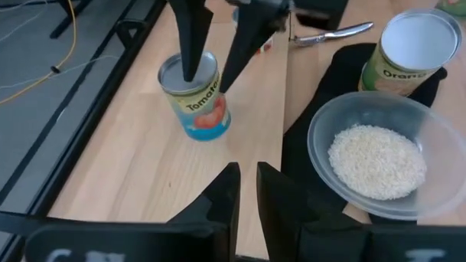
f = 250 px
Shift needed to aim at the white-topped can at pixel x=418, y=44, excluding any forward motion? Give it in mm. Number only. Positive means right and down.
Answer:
[188, -51]
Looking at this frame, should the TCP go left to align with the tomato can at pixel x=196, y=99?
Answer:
yes
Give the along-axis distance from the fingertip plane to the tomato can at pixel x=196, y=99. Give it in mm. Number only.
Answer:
159
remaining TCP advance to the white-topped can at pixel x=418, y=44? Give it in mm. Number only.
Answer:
168
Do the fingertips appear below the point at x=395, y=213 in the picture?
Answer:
no
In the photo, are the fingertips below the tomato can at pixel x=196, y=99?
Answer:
yes
